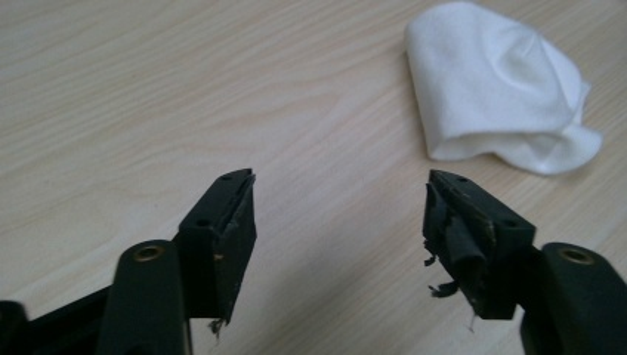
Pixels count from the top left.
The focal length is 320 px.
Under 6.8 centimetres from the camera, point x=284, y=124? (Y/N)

N.

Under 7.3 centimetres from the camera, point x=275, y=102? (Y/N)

N.

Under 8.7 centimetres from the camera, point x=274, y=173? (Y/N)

N.

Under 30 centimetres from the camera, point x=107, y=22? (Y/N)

Y.

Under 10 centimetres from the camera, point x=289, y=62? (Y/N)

N.

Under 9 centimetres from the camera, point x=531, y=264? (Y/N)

Y.

